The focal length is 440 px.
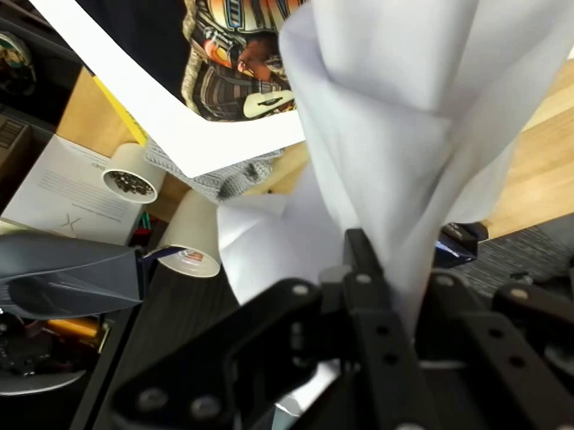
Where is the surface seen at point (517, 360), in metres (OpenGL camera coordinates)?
(0.046, -0.029, -0.086)

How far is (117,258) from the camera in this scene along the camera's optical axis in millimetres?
597

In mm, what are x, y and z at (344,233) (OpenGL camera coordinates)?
(22, -7, -163)

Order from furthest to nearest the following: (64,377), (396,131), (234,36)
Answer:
1. (64,377)
2. (234,36)
3. (396,131)

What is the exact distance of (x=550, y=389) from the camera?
0.075m

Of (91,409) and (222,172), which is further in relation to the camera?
(91,409)

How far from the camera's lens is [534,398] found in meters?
0.073

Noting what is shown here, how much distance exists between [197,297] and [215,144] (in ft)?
1.943

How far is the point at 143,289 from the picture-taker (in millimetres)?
670

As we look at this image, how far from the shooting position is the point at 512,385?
0.253 ft

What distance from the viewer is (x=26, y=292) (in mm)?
620

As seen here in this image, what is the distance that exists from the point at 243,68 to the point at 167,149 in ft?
0.627

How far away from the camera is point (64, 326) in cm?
105.5

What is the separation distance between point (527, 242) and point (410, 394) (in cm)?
232.1

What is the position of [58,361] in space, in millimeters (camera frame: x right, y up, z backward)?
(-544, -349, -1068)

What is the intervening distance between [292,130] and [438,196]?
1.162ft

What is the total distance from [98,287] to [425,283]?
0.606 metres

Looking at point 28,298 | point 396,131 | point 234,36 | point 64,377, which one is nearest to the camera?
point 396,131

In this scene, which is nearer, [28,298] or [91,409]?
[28,298]

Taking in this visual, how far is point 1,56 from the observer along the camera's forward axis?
1222 mm

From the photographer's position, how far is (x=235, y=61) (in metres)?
0.373

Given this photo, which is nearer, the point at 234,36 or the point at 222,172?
the point at 234,36

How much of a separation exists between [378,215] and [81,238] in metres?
0.567
